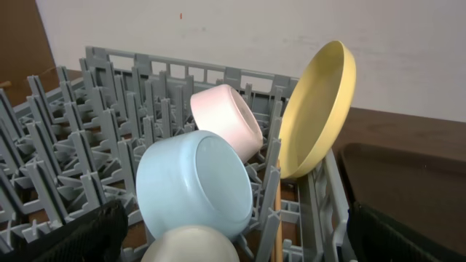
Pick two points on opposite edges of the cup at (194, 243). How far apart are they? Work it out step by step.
Real size ≈ 4.8 cm
Endpoints: (153, 243), (231, 243)
Size in the image = 231 − 153 = 78 px
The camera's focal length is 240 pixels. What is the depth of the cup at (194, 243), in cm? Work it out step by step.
Distance from the camera = focal length × real size ÷ size in the image = 240 × 4.8 ÷ 78 = 14.8 cm
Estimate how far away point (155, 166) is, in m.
0.191
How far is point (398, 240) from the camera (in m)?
0.067
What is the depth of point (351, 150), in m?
0.429
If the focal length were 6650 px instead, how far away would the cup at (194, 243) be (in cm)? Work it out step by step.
Distance from the camera = focal length × real size ÷ size in the image = 6650 × 4.8 ÷ 78 = 409.2 cm
